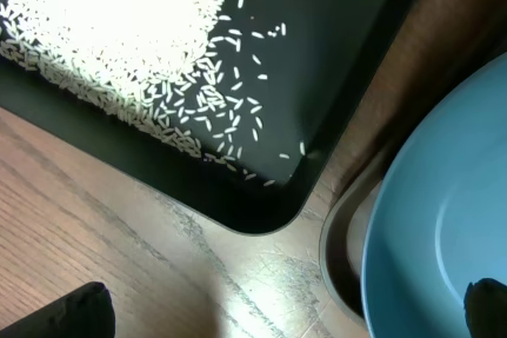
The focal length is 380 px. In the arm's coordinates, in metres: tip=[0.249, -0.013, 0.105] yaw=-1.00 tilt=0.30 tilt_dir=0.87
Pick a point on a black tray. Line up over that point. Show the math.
Black tray: at (345, 6)
Spot straight below the gripper: (300, 211)
Gap right in the picture: about 0.019 m
Gap up in the picture: about 0.095 m
Picture right, in the arm's axes = (cos(yaw), sin(yaw)) = (cos(-1.00), sin(-1.00)) = (0.540, -0.841)
Picture up, in the arm's axes = (-sin(yaw), cos(yaw)) = (0.841, 0.540)
Move = gap right * picture right + gap up * picture up = 0.019 * (0.540, -0.841) + 0.095 * (0.841, 0.540) = (0.090, 0.035) m
Goal = tip + move = (0.249, -0.013) + (0.090, 0.035) = (0.339, 0.022) m
Distance to move = sqrt(0.090^2 + 0.035^2) = 0.097 m
Lined up before the move (within 0.02 m)? 0.097 >= 0.02, so no
